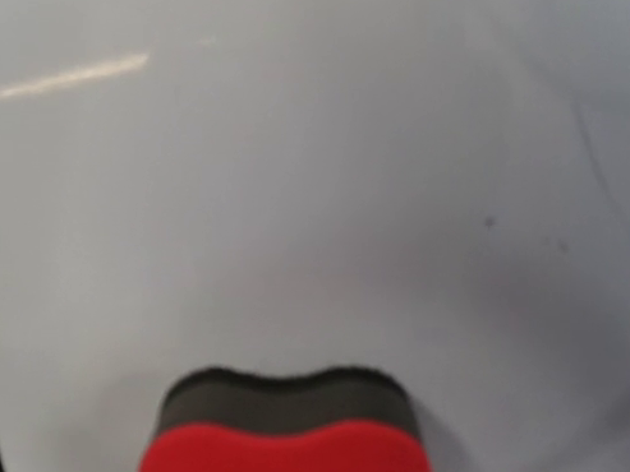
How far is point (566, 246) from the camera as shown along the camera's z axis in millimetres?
98

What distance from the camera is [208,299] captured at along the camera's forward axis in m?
0.099

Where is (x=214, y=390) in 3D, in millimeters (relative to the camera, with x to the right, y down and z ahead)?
(-15, 24, 97)

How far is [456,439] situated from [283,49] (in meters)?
0.067

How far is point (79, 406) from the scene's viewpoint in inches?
4.06

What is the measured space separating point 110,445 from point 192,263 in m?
0.037

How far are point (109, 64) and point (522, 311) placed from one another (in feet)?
0.238

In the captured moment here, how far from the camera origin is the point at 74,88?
0.088 m

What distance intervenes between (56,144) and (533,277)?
0.075 metres

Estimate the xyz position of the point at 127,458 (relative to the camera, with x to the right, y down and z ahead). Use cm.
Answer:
(-3.2, 3.9, 10.6)

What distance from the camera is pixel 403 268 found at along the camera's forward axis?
0.323 feet

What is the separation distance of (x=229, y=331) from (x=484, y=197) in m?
0.044

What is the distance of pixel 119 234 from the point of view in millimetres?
94

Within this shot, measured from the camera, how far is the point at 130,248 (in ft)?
0.312

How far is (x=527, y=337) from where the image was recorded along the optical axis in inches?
3.99

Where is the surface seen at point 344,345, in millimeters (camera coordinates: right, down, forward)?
(5, 17, 100)

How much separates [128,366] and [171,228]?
0.024 metres

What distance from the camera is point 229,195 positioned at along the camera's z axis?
9.4cm
